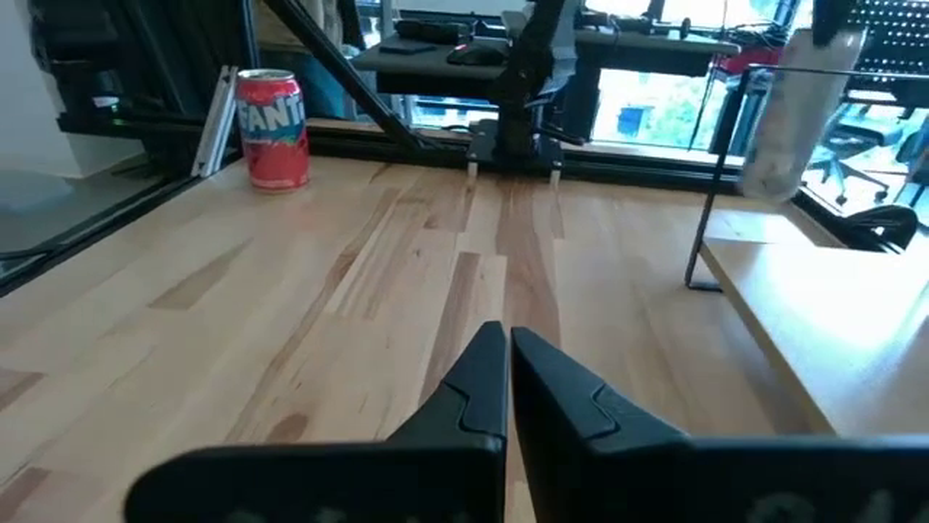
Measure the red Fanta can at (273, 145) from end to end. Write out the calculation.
Physical size ≈ 12.4 cm
Edge pixels: (266, 69), (278, 191)
Size in pixels = √((278 − 266)² + (191 − 69)²) = 123 px
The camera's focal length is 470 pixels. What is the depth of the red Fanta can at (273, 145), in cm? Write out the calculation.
Distance = focal length × physical size ÷ size in pixels = 470 × 12.4 ÷ 123 = 47.4 cm
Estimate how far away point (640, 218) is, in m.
0.53
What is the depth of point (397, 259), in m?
0.42
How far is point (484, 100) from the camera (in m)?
0.99
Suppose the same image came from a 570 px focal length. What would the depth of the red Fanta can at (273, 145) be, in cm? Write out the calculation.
Distance = focal length × physical size ÷ size in pixels = 570 × 12.4 ÷ 123 = 57.5 cm
